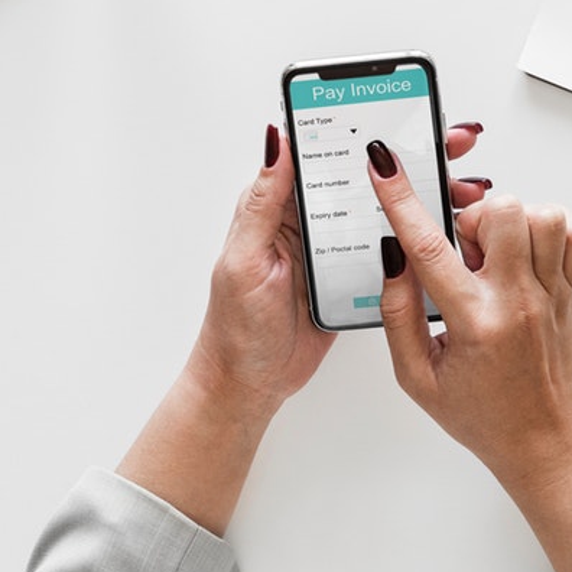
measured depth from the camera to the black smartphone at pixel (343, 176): 782 mm.
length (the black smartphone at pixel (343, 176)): 136 mm.
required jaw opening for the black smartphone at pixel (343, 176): 74 mm.
